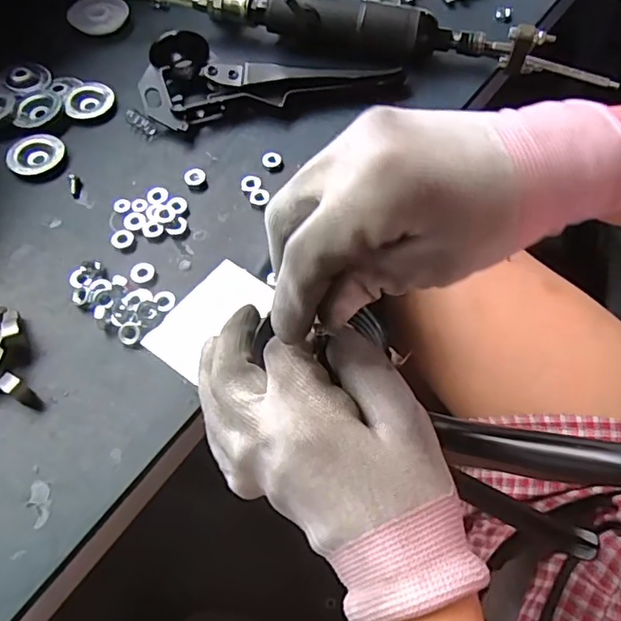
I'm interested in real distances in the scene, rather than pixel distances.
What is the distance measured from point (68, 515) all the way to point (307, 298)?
180 mm

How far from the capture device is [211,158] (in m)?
0.41

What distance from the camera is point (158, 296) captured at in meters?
0.35

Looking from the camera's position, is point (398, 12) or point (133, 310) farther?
point (398, 12)

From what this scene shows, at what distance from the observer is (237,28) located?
1.563 ft

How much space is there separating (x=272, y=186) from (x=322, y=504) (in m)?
0.24

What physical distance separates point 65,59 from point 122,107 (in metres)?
0.08

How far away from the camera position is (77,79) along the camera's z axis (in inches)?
17.74

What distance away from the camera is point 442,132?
7.65 inches

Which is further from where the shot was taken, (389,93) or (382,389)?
(389,93)

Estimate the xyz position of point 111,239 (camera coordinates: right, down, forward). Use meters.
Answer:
(-0.128, -0.046, 0.370)

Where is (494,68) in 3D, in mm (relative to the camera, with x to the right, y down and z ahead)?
(155, -204, 459)

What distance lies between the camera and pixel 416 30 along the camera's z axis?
436 millimetres

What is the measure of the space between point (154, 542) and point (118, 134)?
1.797ft

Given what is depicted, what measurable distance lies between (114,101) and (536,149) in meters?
0.35

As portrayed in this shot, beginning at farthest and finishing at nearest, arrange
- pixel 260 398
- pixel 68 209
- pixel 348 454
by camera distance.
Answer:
pixel 68 209 → pixel 260 398 → pixel 348 454

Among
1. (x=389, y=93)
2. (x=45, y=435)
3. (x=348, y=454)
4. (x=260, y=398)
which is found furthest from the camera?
(x=389, y=93)

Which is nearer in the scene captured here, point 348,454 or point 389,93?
point 348,454

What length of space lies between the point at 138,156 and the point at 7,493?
9.29 inches

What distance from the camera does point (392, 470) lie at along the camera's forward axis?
221 mm

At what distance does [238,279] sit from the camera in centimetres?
35.3

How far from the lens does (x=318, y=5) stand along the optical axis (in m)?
0.44

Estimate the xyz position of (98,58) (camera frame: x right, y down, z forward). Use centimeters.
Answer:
(-17.8, -21.1, 47.4)
